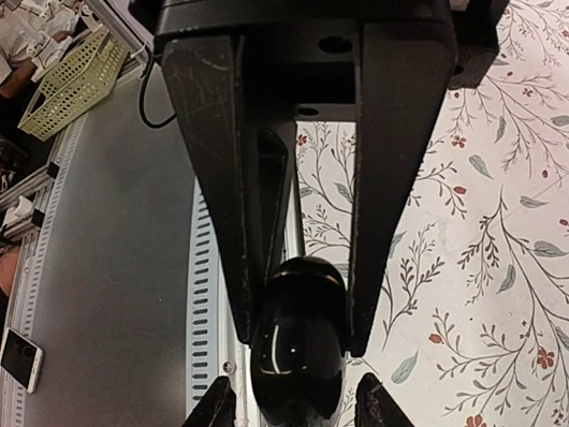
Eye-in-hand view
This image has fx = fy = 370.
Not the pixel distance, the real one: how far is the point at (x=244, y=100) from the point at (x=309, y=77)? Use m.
about 0.043 m

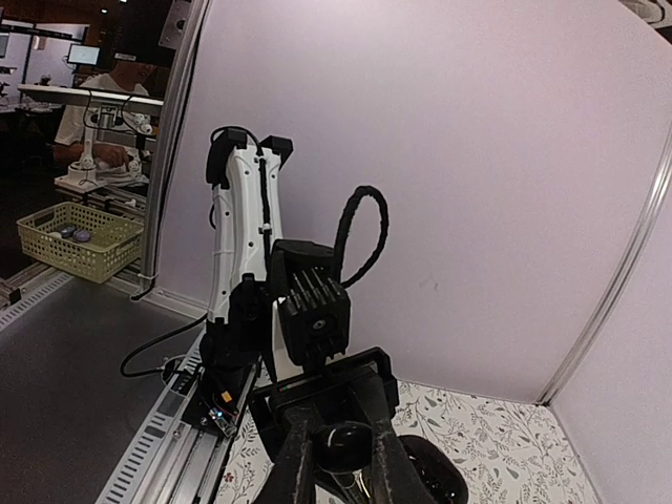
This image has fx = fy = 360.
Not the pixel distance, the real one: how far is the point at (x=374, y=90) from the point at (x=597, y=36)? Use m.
about 0.496 m

